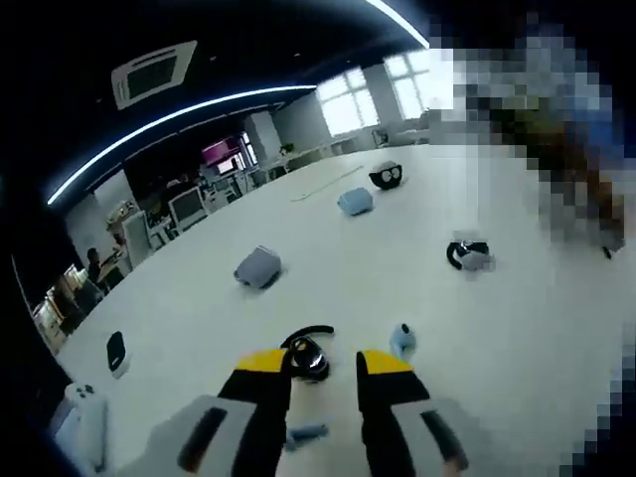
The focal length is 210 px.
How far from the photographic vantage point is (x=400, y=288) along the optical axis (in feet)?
0.54

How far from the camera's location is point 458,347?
0.10 m

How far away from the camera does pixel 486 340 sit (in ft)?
0.31

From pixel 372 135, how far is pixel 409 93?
146.9cm

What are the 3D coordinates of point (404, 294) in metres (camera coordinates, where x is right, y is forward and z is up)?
(0.067, 0.159, -0.034)

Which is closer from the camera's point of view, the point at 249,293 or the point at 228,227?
the point at 249,293

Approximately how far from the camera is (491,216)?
202 mm

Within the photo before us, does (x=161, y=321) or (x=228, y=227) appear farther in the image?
(x=228, y=227)

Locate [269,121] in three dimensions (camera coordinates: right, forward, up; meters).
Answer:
(-1.704, 5.642, 4.203)

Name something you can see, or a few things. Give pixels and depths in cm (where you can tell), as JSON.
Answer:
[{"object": "white table", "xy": [517, 348]}, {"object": "pale blue rounded case", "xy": [354, 202], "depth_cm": 31.4}, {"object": "black ear-hook earbud", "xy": [306, 353], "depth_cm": 12.2}, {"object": "light blue small earbud", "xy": [400, 340], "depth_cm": 11.5}, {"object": "grey rounded pouch", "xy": [259, 267], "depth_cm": 23.0}]

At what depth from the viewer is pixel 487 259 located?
0.14 metres

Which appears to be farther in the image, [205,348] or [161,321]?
[161,321]

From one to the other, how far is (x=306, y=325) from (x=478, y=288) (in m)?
0.14

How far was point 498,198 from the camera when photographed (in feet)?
0.76

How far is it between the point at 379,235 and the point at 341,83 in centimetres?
567.4

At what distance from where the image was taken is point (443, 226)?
0.22m

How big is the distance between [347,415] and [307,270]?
0.535 feet

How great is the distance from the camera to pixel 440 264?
172 mm
